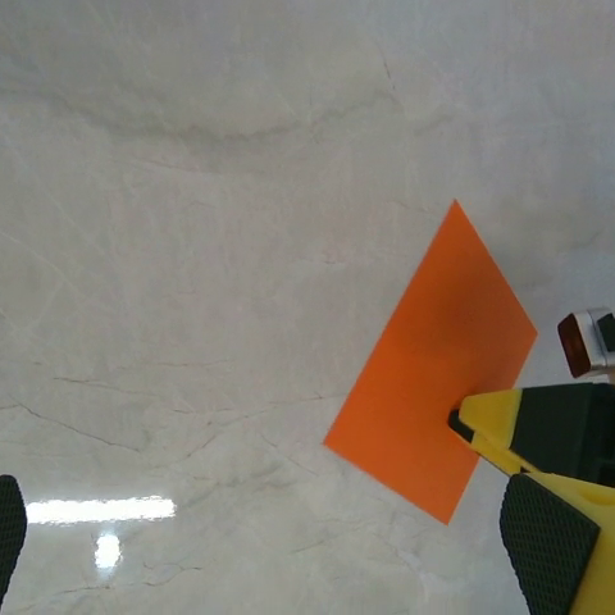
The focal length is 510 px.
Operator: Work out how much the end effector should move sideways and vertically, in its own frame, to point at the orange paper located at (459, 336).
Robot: Move 15.3 centimeters right and 11.2 centimeters down.
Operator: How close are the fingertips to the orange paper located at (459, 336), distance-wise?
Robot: My estimate: 32.5 centimeters.
